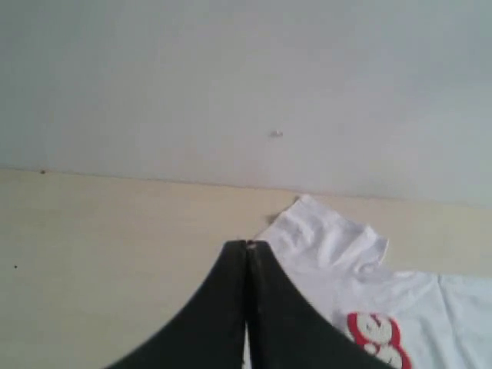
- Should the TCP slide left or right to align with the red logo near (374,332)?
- right
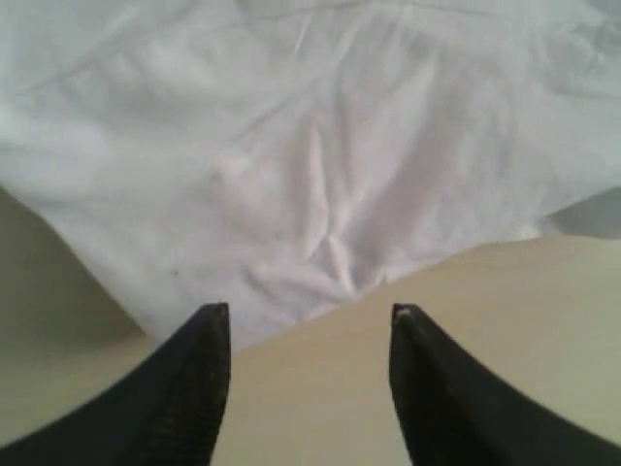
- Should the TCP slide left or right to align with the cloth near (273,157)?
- left
